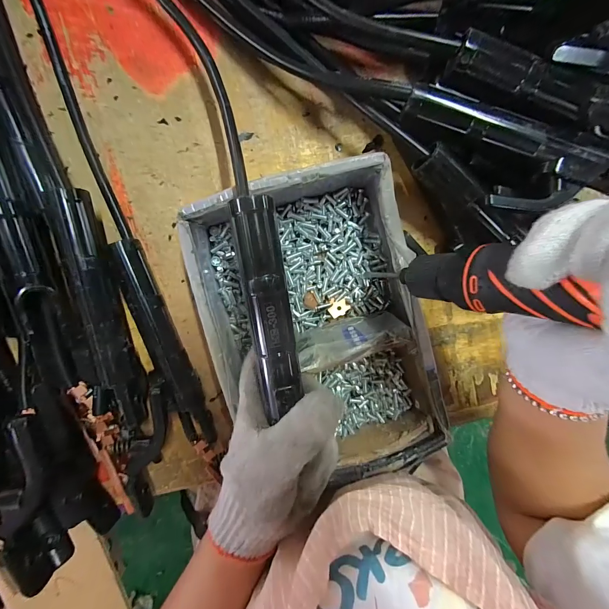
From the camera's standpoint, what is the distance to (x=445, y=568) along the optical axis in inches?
7.02

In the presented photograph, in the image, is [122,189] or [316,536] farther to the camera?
[122,189]

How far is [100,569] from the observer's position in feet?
1.381

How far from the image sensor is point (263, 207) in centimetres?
18.9

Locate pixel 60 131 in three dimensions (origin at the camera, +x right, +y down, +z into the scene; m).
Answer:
(-0.208, -0.148, 0.255)

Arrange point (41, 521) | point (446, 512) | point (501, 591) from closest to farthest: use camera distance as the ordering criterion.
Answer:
point (501, 591) < point (446, 512) < point (41, 521)

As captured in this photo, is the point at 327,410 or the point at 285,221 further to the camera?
the point at 285,221

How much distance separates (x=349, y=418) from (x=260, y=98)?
310 mm

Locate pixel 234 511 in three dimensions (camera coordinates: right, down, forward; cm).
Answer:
(-4.6, 13.7, 19.7)

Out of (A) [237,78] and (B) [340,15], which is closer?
(B) [340,15]

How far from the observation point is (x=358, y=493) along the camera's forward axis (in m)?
0.201

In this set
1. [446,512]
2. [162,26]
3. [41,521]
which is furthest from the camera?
[162,26]

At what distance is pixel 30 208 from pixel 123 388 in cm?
15.5

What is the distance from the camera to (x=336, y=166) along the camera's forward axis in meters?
0.220

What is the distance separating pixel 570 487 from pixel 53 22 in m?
0.532

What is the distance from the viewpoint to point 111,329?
235 mm

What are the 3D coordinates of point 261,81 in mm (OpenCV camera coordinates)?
(-39, -201, 269)

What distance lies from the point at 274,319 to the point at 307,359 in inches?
2.98

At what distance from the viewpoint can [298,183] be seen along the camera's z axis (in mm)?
221

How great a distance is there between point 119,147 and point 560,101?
1.152 ft

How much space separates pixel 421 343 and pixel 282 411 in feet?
0.427

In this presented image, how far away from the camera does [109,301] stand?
23.6 centimetres

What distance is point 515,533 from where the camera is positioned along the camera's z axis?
0.870 feet
